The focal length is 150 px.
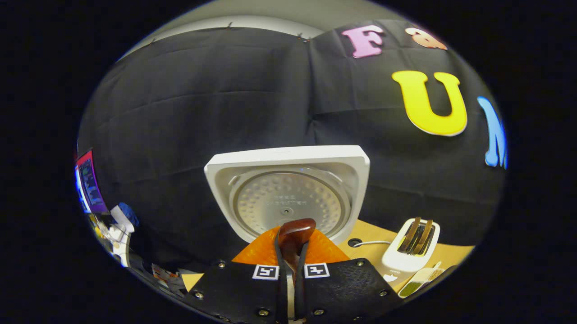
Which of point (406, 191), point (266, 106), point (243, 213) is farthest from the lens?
point (266, 106)

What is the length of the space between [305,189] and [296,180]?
0.020 m

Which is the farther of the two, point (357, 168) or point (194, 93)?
point (194, 93)

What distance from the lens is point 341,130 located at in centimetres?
62.3

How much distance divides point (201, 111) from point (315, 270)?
784 millimetres

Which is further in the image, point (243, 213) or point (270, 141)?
point (270, 141)

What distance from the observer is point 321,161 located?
152 mm

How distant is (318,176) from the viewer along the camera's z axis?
17.0 cm

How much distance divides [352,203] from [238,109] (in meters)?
0.717

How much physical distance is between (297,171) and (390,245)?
28.7 centimetres

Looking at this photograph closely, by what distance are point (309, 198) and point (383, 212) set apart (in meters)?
0.596

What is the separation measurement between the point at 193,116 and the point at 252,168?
0.648 meters

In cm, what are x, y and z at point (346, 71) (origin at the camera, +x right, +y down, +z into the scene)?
(27.4, -50.9, 51.7)

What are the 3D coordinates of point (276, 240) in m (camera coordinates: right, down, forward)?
(-0.012, 0.073, 0.107)

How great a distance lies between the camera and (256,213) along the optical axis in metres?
0.207

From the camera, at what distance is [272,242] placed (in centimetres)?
10.4

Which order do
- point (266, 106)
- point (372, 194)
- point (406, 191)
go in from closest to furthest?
point (406, 191) < point (372, 194) < point (266, 106)

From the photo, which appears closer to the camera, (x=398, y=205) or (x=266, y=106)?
(x=398, y=205)

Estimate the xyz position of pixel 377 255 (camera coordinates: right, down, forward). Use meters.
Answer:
(0.284, 0.337, 0.311)

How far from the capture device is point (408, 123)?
1.290ft

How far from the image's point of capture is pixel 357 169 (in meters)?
0.153

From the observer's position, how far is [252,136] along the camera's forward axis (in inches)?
29.11

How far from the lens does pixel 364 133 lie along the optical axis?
551 mm
